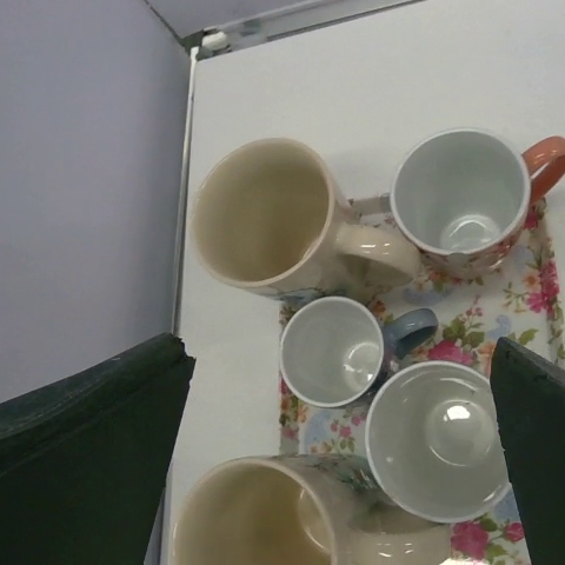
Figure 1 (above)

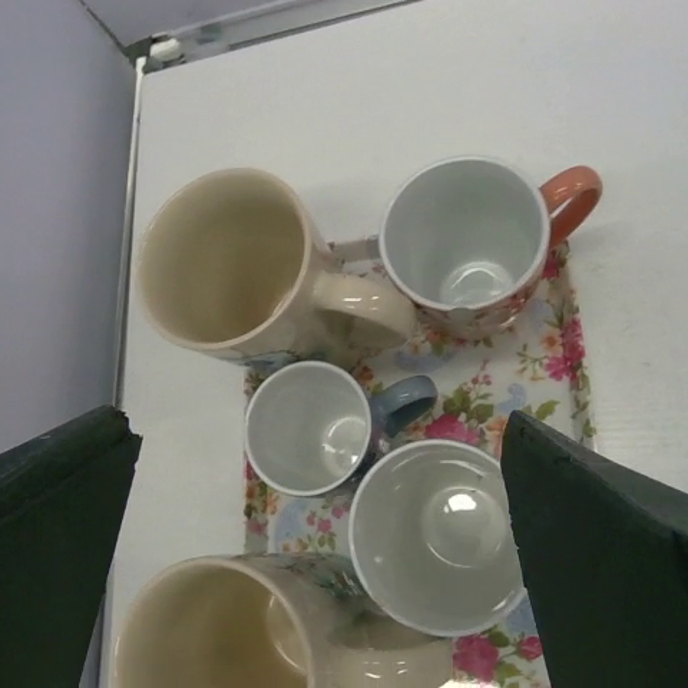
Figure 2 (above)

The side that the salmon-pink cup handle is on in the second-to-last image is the right.
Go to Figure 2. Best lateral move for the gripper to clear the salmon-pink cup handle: left.
